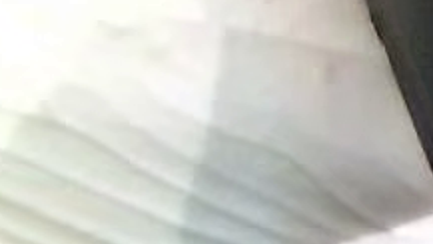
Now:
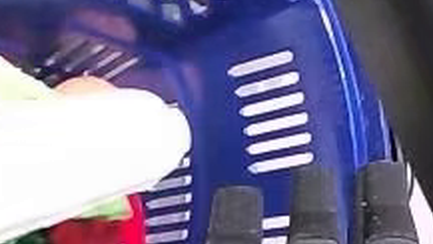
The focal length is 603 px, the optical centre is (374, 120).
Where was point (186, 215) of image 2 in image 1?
hidden
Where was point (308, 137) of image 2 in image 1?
hidden
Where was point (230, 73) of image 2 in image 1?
hidden
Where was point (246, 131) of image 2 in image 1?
hidden
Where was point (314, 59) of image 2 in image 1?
hidden
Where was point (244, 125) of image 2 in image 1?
hidden
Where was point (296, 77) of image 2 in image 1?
hidden
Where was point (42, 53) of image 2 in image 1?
out of view
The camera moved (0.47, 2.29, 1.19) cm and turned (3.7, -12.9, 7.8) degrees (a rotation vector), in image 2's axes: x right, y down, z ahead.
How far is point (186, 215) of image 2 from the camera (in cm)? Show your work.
Same point in image 1: hidden, so can't triangulate
Depth by eye ≈ 42.3 cm
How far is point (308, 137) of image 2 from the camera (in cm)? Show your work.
Same point in image 1: hidden, so can't triangulate
Depth by eye ≈ 40.3 cm
